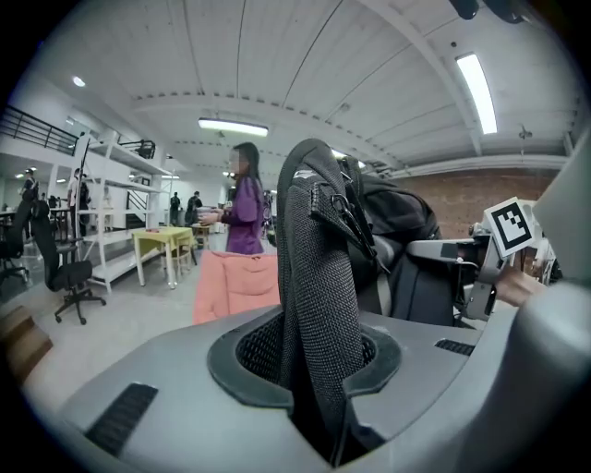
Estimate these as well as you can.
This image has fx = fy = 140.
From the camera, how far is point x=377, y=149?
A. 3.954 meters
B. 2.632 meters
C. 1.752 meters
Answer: B. 2.632 meters
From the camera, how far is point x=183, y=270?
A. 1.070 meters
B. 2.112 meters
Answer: B. 2.112 meters
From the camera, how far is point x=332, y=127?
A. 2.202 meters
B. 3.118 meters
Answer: A. 2.202 meters
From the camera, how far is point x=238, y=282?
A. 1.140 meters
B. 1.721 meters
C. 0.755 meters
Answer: C. 0.755 meters
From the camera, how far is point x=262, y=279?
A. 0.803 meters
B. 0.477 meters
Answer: A. 0.803 meters
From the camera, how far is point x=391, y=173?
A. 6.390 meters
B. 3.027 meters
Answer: B. 3.027 meters
